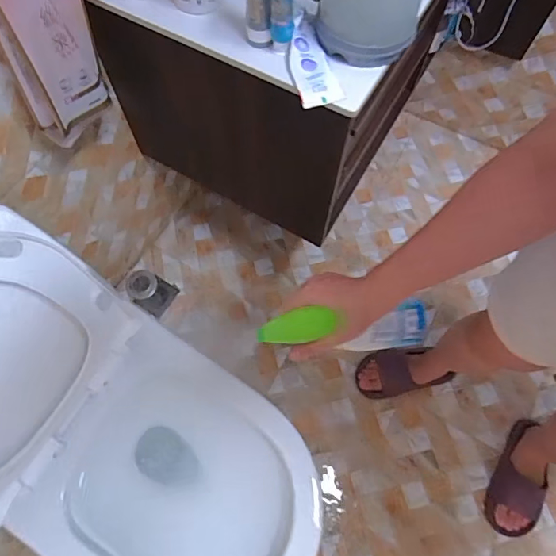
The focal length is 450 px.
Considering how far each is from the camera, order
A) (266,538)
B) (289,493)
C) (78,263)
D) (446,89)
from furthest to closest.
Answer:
(446,89) > (266,538) > (289,493) > (78,263)

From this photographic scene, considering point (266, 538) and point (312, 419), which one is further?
point (312, 419)

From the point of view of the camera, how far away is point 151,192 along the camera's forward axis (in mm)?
1177

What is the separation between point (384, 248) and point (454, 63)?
0.593 meters

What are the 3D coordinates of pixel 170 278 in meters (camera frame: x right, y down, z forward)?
(-0.313, -0.012, 1.325)

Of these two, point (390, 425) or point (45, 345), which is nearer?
point (45, 345)

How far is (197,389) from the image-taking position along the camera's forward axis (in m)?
0.916

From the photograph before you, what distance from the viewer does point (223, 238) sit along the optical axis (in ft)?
4.384

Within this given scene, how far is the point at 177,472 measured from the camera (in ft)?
3.249

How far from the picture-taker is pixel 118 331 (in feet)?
2.605

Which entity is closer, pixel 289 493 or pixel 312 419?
pixel 289 493

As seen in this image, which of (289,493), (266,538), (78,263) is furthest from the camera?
(266,538)

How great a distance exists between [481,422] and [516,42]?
0.967 meters

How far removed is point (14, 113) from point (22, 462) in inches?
21.50

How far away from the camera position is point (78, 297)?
69.3 cm

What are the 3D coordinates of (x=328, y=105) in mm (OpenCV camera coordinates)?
(64, -223, 545)

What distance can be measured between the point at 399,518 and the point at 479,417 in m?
0.310

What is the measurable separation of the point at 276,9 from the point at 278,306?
879mm

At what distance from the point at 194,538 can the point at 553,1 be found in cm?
136.2

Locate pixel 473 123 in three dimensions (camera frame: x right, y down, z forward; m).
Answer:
(0.653, -0.527, 1.454)

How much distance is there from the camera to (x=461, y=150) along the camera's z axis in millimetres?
1455

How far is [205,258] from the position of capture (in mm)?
1324

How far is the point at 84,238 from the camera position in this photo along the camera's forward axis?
1.039m
